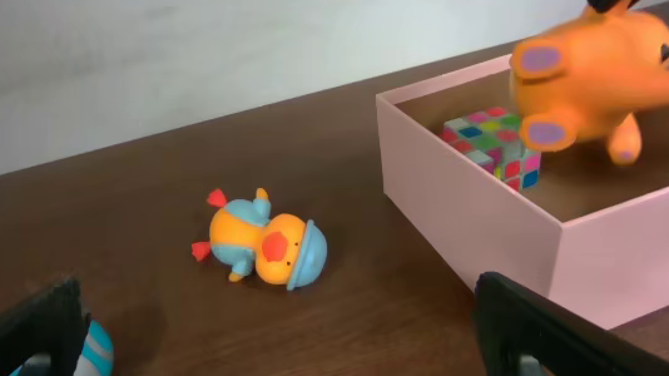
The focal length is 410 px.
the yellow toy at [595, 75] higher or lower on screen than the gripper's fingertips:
higher
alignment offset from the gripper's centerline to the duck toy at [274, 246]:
left by 0.5 cm and down by 11.6 cm
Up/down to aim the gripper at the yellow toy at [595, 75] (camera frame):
up
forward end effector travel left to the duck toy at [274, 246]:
16.2 cm
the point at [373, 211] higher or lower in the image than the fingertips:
higher
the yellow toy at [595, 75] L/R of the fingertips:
right
